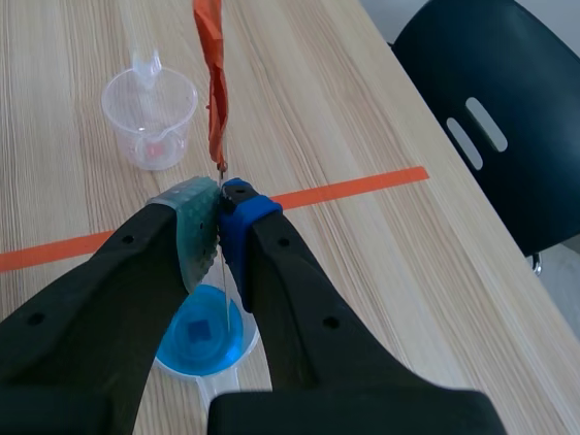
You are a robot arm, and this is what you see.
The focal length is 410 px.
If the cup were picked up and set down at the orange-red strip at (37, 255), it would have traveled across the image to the left.
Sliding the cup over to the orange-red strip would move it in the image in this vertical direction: down.
